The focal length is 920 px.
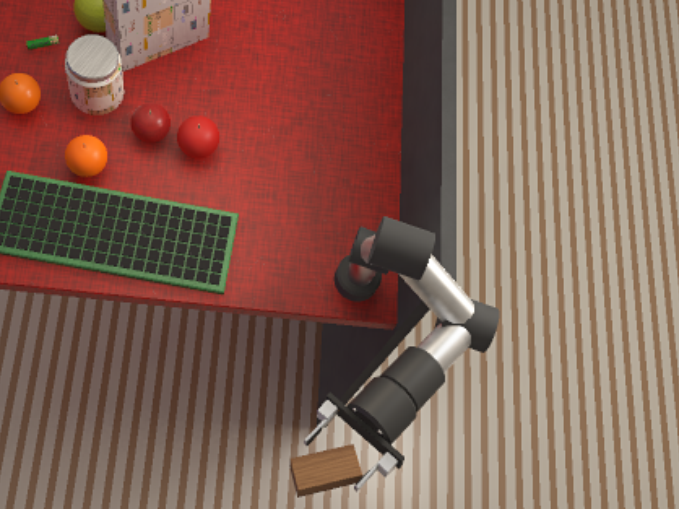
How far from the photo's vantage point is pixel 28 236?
1336 mm

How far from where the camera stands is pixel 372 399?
95.3cm

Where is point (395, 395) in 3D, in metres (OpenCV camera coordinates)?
(0.057, 0.144, 0.955)

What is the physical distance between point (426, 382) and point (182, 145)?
61.8cm

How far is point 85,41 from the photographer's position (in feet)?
4.453

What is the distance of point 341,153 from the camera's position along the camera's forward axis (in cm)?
149.0

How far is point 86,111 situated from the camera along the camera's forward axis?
1.426 metres

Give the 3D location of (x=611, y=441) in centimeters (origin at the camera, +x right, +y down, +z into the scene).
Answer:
(64.9, 44.6, 227.4)

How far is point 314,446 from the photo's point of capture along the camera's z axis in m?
2.146

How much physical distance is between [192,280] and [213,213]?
11.1 centimetres

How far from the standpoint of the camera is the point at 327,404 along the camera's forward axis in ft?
3.177

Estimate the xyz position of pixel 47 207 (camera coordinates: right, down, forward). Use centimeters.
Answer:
(-43.5, -7.0, 135.7)

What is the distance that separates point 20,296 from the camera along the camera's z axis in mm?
2147

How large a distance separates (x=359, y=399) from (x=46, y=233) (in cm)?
62.3

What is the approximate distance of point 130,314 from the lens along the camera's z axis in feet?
7.144

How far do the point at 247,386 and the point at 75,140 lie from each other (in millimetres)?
954
